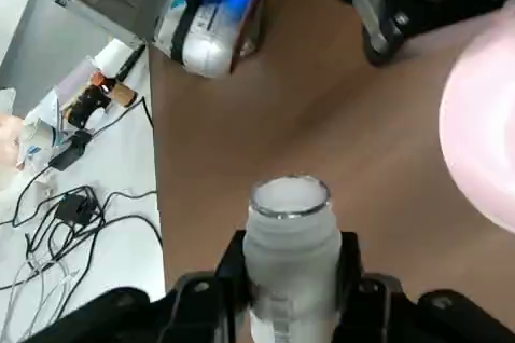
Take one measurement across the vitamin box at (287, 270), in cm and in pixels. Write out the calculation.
Real size ≈ 2.8 cm
Endpoints: (247, 270), (336, 270)
Apparent size = 336 − 247 = 89 px
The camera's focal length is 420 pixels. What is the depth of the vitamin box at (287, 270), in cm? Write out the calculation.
Distance = focal length × real size / apparent size = 420 × 2.8 / 89 = 13.2 cm
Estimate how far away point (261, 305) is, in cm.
13.0
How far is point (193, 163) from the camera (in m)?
0.709
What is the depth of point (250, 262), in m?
0.128
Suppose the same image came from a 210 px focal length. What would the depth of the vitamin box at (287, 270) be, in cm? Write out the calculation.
Distance = focal length × real size / apparent size = 210 × 2.8 / 89 = 6.6 cm
